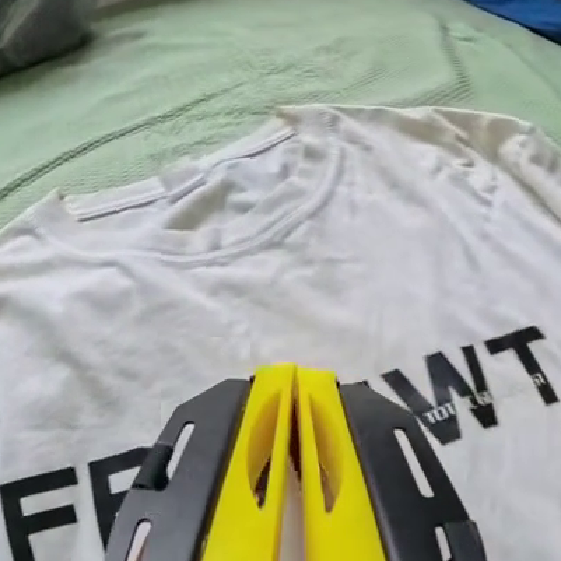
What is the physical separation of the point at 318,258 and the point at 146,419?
0.127 metres

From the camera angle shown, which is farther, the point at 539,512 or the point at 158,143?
the point at 158,143

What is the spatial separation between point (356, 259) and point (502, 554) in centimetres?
17.1

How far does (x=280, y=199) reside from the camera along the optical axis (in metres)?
0.257

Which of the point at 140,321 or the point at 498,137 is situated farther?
the point at 498,137

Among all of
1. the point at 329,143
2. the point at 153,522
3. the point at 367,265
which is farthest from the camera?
the point at 329,143

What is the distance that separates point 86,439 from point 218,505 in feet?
0.418

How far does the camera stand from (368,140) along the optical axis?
0.978 feet

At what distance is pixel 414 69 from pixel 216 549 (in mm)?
539

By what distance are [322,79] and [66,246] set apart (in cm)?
33.6

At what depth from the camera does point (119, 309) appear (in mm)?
207

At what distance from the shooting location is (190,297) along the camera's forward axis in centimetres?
21.1

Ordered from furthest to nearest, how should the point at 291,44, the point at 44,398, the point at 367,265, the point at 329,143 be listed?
the point at 291,44, the point at 329,143, the point at 367,265, the point at 44,398

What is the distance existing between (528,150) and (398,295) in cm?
24.1

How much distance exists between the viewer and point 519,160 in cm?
31.0

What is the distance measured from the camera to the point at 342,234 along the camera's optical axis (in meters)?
0.239

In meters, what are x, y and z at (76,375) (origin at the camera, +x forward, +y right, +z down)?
(0.185, -0.106, 0.043)

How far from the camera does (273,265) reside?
22.4cm

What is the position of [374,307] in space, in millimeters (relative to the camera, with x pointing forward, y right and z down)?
(206, 50, 13)

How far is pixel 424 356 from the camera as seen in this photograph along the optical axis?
186mm

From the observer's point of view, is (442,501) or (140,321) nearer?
(442,501)

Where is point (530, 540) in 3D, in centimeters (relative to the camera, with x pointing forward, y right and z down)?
(12.1, 11.0, 10.5)

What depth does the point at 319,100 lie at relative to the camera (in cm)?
39.3
